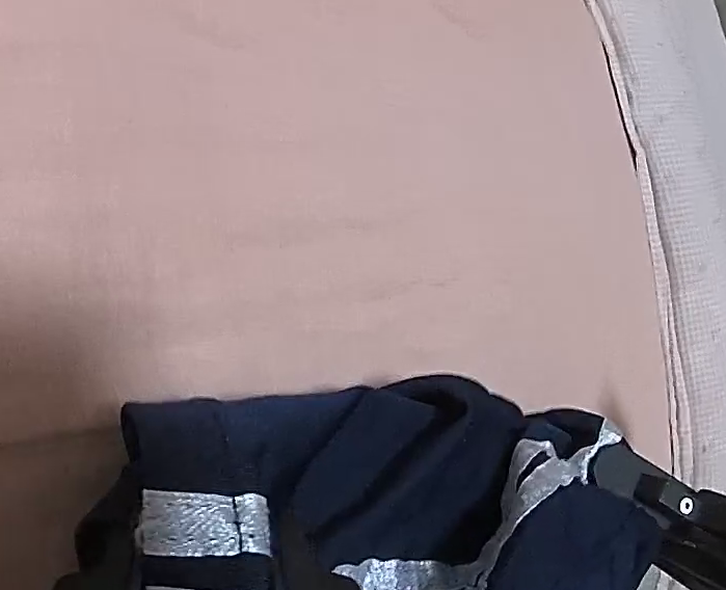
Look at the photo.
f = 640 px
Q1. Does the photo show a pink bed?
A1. Yes

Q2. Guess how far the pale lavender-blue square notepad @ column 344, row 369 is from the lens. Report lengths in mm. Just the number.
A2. Not found

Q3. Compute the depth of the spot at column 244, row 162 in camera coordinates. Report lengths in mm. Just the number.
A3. 178

